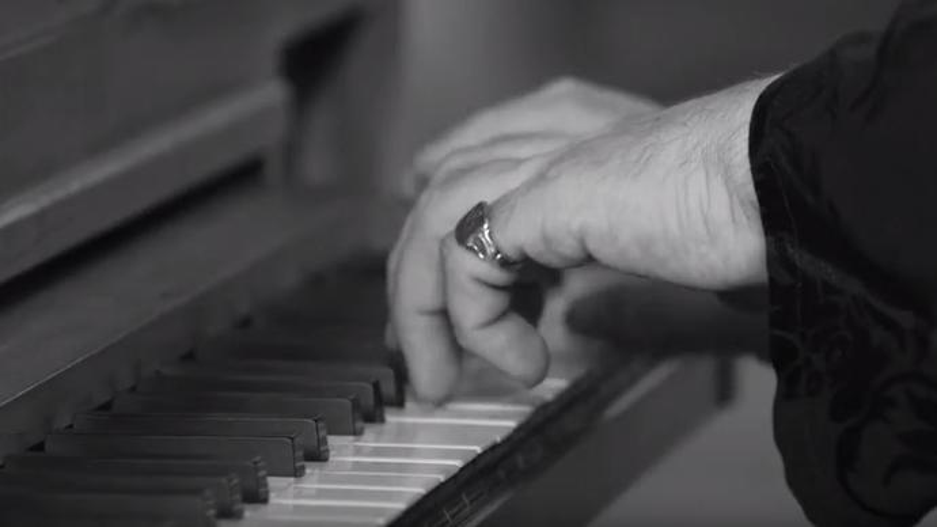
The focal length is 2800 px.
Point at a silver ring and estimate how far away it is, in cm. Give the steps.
Pixel: (481, 237)
Edges: (466, 212), (504, 268)
Size in the image = sqrt((504 - 466)**2 + (268 - 212)**2) = 68 px
Real size ~ 2.0 cm
Distance = focal length * real size / size in the image = 2800 * 2.0 / 68 = 82.4 cm
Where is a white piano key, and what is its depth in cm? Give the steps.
Pixel: (429, 433)
Edges: (329, 436), (513, 428)
Size in the image = sqrt((513 - 329)**2 + (436 - 428)**2) = 184 px
Real size ~ 5.5 cm
Distance = focal length * real size / size in the image = 2800 * 5.5 / 184 = 83.7 cm
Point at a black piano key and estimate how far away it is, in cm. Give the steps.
Pixel: (181, 448)
Edges: (45, 443), (300, 454)
Size in the image = sqrt((300 - 45)**2 + (454 - 443)**2) = 255 px
Real size ~ 7.2 cm
Distance = focal length * real size / size in the image = 2800 * 7.2 / 255 = 79.1 cm
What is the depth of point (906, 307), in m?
0.764
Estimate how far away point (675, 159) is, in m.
0.794
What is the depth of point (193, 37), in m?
0.980
